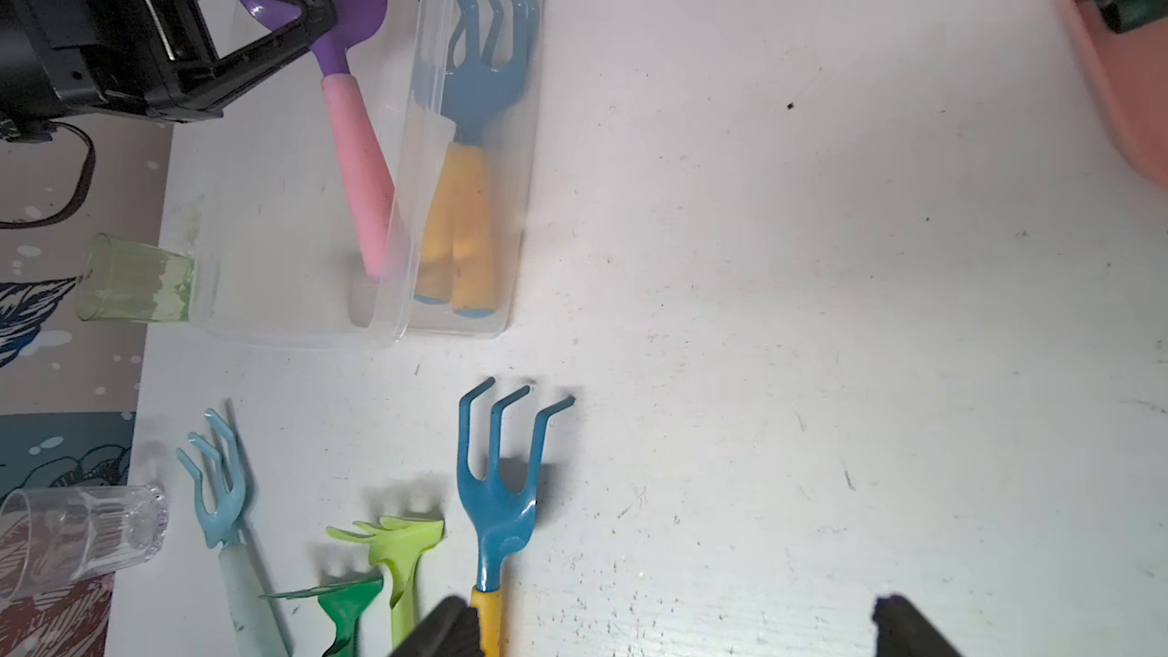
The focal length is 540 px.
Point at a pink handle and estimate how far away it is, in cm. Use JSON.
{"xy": [365, 174], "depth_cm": 27.6}
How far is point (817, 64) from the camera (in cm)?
27.8
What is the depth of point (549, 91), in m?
0.358
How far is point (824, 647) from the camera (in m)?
0.241
